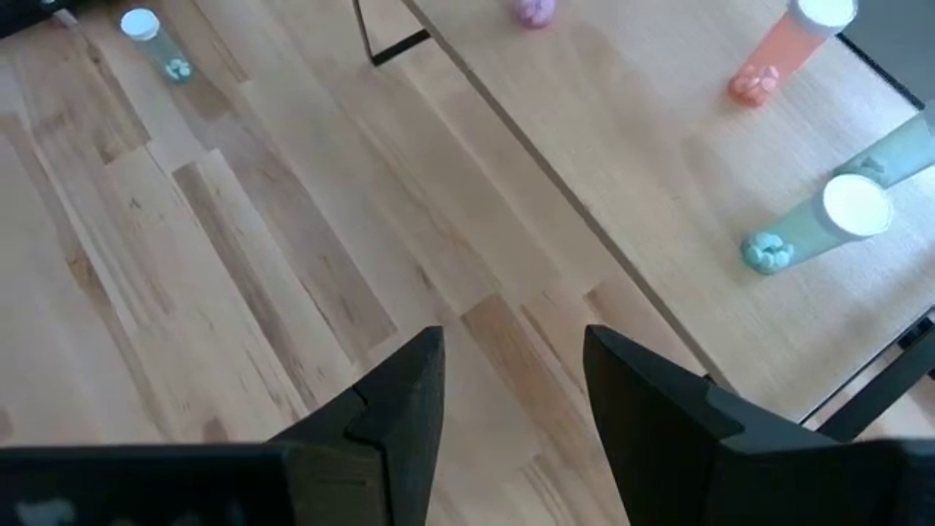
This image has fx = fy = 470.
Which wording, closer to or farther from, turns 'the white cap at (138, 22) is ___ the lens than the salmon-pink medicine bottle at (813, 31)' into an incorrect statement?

Closer to.

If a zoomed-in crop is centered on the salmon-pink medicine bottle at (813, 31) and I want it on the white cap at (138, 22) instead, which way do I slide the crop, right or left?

Left.

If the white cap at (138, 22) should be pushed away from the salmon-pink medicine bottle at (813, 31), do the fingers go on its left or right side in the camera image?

Right.

